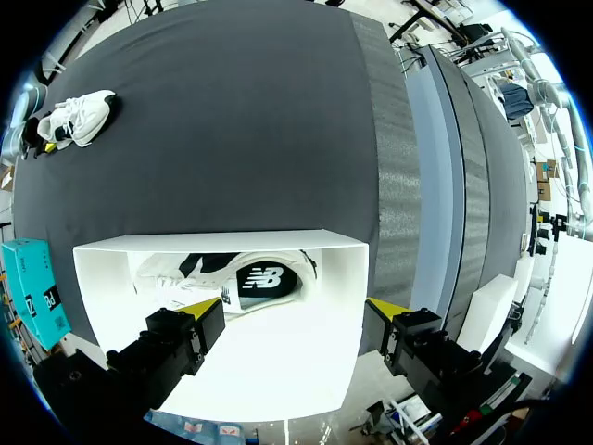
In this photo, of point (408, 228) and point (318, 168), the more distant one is point (408, 228).
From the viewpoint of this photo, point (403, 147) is 0.35 metres away.
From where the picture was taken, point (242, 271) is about 0.27 metres away.
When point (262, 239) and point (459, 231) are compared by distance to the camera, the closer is point (262, 239).
